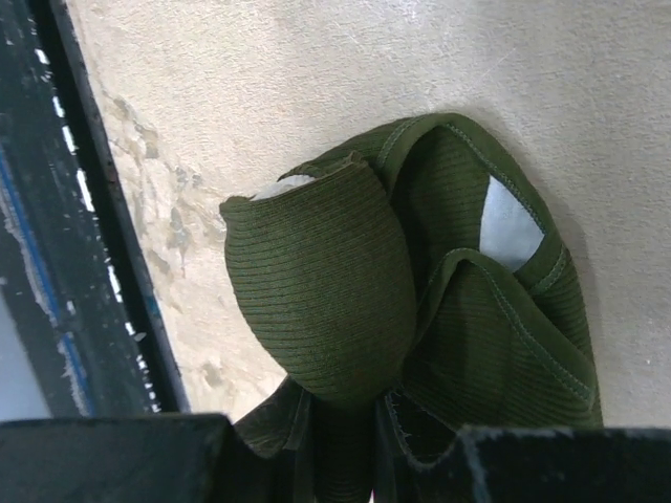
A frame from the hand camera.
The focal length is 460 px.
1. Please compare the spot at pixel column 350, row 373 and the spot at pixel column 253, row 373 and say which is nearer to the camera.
The spot at pixel column 350, row 373
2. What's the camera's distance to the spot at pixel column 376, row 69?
About 126 mm
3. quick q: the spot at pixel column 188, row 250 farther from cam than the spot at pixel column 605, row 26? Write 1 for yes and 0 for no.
1
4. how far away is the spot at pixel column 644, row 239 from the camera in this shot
About 105 mm
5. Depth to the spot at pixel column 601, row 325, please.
About 117 mm
